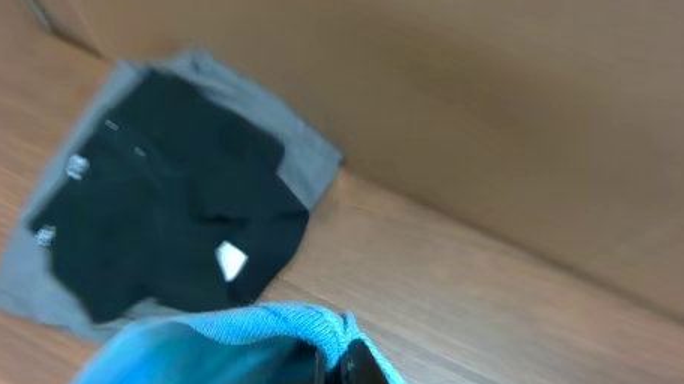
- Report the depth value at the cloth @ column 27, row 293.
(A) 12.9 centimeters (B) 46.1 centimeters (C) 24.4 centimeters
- B
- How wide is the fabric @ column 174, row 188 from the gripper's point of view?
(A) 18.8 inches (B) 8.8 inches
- B
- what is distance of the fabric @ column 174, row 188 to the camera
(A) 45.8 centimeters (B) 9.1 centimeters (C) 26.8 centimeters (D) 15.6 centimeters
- A
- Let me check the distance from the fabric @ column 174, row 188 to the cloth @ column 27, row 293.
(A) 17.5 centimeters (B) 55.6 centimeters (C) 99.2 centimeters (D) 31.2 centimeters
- A
